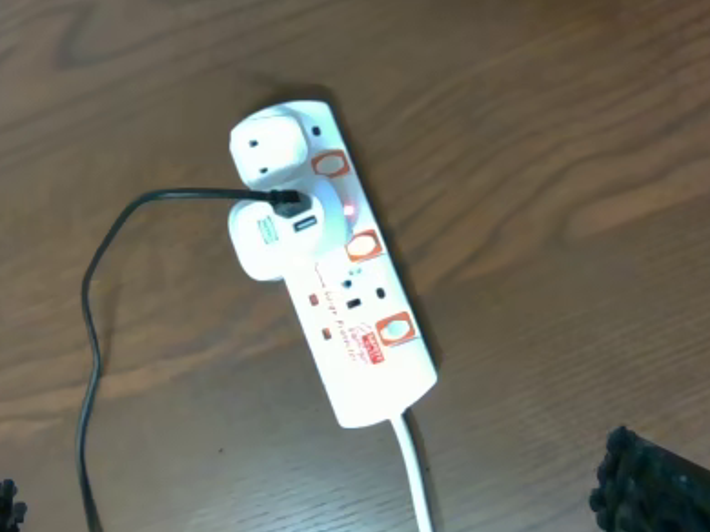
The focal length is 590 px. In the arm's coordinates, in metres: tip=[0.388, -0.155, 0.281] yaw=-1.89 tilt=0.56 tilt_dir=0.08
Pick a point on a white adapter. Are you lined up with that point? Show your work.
White adapter: at (272, 235)
Going straight down, the gripper lands at: (388, 381)
Gap right in the picture ~ -0.062 m
Gap up in the picture ~ 0.084 m
Picture right, in the arm's axes = (cos(yaw), sin(yaw)) = (cos(-1.89), sin(-1.89)) = (-0.314, -0.949)
Picture up, in the arm's axes = (-sin(yaw), cos(yaw)) = (0.949, -0.314)
Move = gap right * picture right + gap up * picture up = -0.062 * (-0.314, -0.949) + 0.084 * (0.949, -0.314) = (0.099, 0.032) m
Target = tip + move = (0.388, -0.155) + (0.099, 0.032) = (0.487, -0.123) m
Distance to move = sqrt(0.099**2 + 0.032**2) = 0.104 m
Lined up (within 0.02 m)? 0.104 >= 0.02, so no
